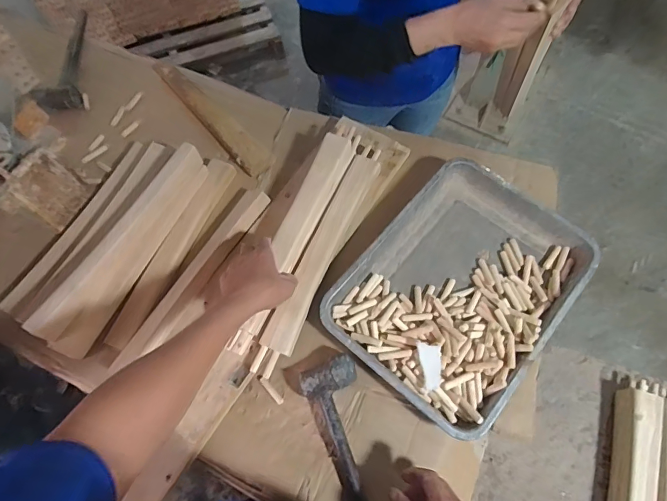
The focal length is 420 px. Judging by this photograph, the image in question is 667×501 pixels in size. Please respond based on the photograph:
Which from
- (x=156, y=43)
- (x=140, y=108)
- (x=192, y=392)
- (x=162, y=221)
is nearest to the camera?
(x=192, y=392)

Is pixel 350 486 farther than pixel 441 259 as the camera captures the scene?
No

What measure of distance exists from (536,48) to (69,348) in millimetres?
893

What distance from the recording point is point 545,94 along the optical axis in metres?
1.818

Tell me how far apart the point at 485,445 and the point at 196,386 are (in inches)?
19.13

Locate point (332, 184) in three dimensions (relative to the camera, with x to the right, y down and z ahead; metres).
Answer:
(-0.001, -0.113, 0.724)

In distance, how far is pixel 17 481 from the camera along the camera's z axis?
266mm

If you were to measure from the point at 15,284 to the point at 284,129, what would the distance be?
55.0cm

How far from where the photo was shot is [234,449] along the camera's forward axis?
0.614 metres

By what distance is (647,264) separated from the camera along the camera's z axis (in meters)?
1.507

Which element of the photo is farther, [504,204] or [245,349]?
[504,204]

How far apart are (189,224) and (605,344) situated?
1.423m

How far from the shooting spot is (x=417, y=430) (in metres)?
0.611

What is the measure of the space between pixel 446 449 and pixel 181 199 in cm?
58.1

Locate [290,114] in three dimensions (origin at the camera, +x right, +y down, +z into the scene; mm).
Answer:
(-90, -283, 875)

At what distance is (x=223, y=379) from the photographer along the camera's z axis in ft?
2.075

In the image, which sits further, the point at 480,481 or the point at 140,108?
the point at 140,108

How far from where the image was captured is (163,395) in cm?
40.8

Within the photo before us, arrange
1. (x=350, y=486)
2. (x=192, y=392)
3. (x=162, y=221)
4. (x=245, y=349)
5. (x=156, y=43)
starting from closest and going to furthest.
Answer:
(x=192, y=392), (x=350, y=486), (x=245, y=349), (x=162, y=221), (x=156, y=43)

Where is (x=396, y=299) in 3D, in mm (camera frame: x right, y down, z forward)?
(102, 79, 682)

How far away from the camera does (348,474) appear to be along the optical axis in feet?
1.898

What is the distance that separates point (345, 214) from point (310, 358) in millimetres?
240

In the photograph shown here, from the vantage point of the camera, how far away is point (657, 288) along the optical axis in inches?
58.06
